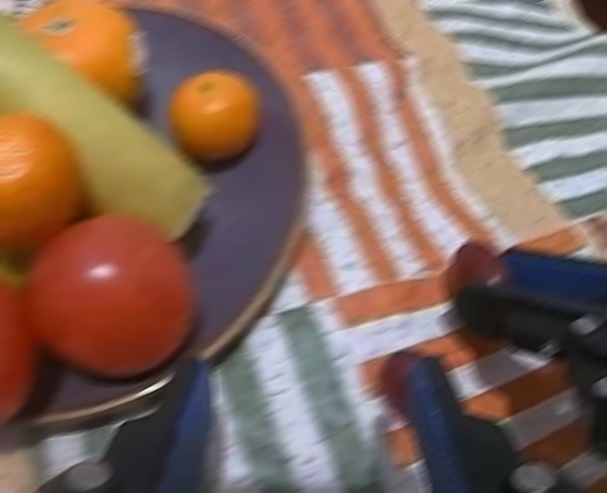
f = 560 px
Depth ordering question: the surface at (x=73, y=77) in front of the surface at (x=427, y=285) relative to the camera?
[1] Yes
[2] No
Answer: [1] Yes
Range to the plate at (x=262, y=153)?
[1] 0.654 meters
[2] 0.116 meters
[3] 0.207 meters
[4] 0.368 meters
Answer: [3] 0.207 meters
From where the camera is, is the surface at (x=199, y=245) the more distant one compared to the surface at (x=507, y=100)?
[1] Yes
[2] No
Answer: [2] No
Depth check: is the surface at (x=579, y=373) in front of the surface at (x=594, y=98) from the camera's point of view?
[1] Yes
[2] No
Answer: [1] Yes
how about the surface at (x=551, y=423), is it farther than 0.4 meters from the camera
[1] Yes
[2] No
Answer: [2] No
